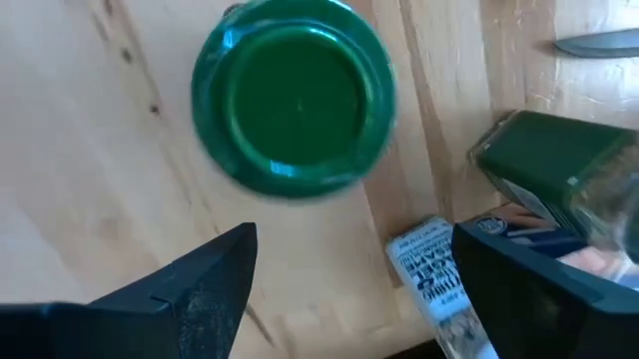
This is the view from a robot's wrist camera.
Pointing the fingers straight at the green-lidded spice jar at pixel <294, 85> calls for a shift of 17 millimeters to the left and 51 millimeters up.
